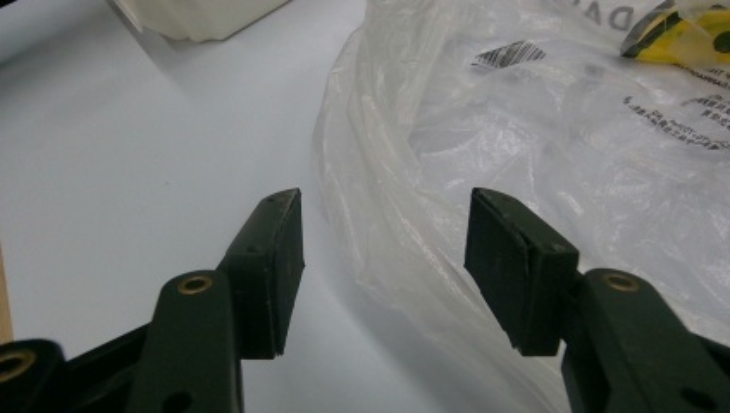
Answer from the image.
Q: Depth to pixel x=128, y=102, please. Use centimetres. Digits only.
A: 28.2
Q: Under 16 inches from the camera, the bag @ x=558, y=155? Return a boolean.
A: True
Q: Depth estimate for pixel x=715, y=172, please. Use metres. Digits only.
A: 0.165
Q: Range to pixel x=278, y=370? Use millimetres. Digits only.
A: 157
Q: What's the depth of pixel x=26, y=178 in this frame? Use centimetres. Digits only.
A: 25.8
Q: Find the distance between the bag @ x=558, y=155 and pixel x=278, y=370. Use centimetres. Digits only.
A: 16.5
